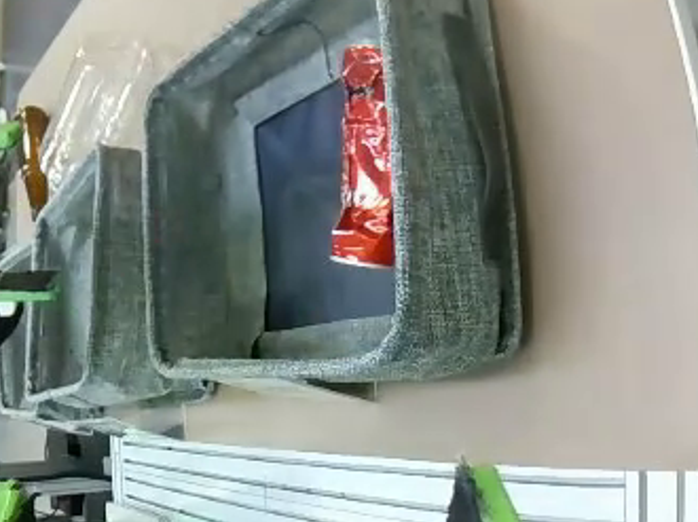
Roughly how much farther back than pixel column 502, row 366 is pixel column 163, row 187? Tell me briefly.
17.0 centimeters.
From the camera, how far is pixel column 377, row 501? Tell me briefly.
Maybe 68.0 centimeters.
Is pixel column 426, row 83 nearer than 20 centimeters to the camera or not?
nope
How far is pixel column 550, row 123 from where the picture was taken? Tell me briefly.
37.5 centimeters, roughly.
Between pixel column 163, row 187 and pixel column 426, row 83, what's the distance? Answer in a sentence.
They're about 27.3 centimeters apart.
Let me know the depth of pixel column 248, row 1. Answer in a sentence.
Its depth is about 61.6 centimeters.
